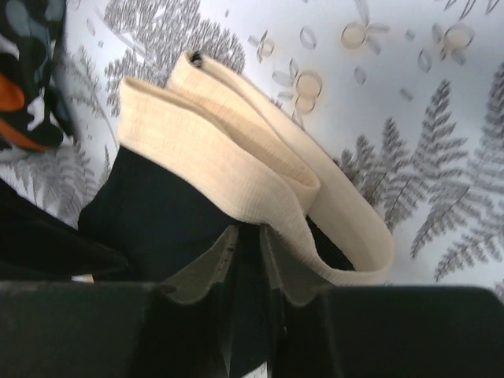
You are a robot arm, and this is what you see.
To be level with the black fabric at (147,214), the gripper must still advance 2.9 centimetres.
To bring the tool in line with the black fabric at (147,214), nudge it left.
